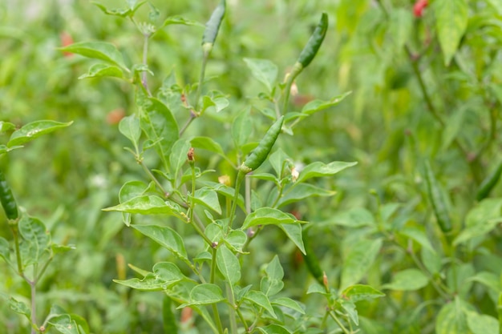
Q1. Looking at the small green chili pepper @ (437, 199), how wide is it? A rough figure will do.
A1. 1cm

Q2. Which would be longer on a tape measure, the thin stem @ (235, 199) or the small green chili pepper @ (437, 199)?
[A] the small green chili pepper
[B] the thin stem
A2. A

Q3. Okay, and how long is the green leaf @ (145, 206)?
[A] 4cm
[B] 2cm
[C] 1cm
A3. A

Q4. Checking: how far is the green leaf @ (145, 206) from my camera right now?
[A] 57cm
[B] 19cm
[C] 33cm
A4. A

